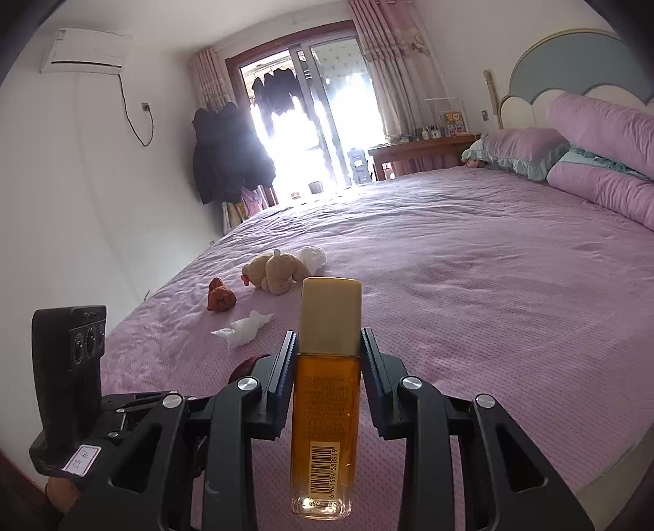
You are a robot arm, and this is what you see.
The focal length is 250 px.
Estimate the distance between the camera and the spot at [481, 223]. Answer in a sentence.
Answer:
Measured from the camera, the spot at [481, 223] is 51.0 cm away.
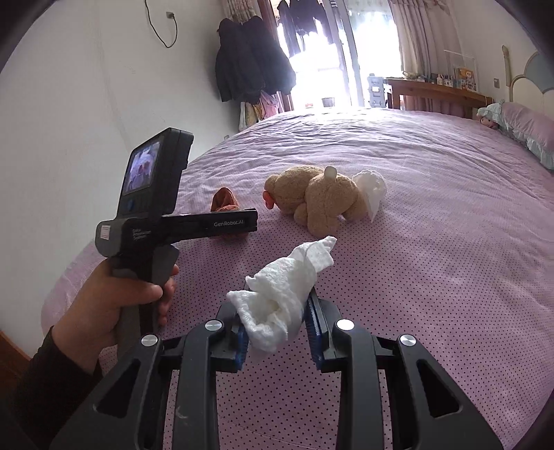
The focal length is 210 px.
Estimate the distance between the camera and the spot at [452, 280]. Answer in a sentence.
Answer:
Measured from the camera, the spot at [452, 280] is 15.3 cm away.
